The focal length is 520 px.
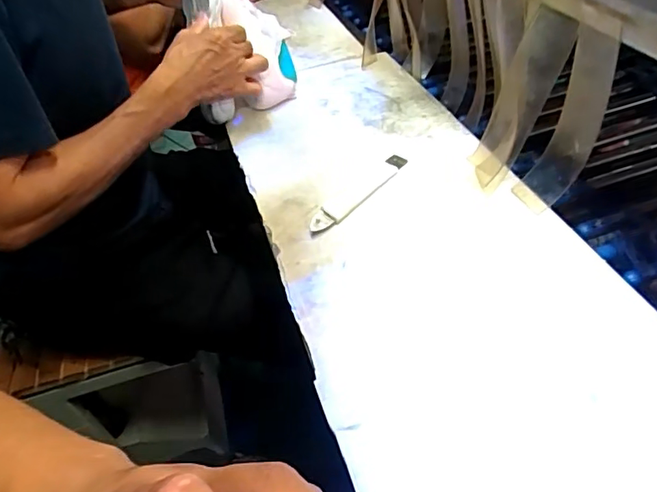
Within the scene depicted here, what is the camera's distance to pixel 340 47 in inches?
35.88

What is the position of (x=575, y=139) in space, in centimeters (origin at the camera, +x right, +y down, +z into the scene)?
(24.7, -10.7, 50.6)

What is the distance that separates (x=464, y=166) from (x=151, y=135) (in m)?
0.38

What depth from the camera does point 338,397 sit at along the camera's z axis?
418mm

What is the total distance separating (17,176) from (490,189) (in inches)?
19.46

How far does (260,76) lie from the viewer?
71.7 centimetres

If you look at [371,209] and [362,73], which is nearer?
[371,209]

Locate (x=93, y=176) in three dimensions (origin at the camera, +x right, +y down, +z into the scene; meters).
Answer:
(-0.256, -0.075, 0.571)

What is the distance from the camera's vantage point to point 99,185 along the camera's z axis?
582 mm

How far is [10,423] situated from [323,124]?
54.5 centimetres

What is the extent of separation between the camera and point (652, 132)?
2.310 ft

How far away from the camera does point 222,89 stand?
0.67m

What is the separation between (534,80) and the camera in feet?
1.65

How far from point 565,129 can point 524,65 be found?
82 millimetres

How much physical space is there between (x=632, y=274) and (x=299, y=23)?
2.625 feet

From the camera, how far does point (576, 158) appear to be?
514mm

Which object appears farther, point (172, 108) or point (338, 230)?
point (172, 108)

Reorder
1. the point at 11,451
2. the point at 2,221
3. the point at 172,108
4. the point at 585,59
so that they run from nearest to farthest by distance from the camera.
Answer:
the point at 11,451, the point at 585,59, the point at 2,221, the point at 172,108

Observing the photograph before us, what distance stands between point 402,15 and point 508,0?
1.123ft

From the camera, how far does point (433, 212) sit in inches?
22.27

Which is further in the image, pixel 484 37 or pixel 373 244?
pixel 484 37

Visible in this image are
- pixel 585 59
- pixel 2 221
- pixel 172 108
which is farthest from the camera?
pixel 172 108

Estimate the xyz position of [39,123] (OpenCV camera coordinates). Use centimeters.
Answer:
(-27.4, -11.7, 50.2)
